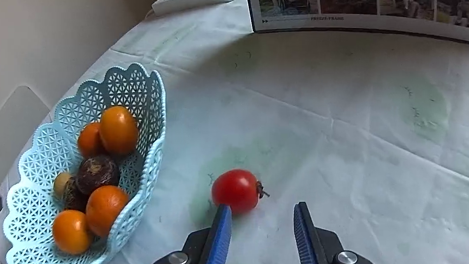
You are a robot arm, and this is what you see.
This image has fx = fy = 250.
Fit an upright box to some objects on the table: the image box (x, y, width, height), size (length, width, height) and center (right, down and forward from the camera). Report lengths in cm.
red tomato: [211, 169, 57, 45]; [3.0, 2.1, 2.4]; [0.2, 3.8, 15.1] cm

